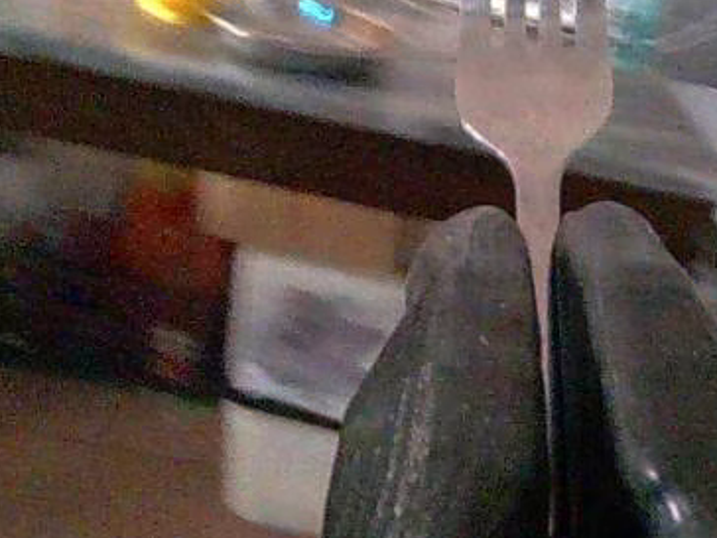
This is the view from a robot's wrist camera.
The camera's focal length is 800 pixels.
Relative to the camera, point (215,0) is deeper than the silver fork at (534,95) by 22.2 in.
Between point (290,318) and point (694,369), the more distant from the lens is point (290,318).
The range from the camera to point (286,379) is 40.7 in.
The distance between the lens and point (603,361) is 2.6 in.
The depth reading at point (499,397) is 2.5 in.
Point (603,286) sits 2.8 in from the camera.
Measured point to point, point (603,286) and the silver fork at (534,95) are 2.1 in apart.
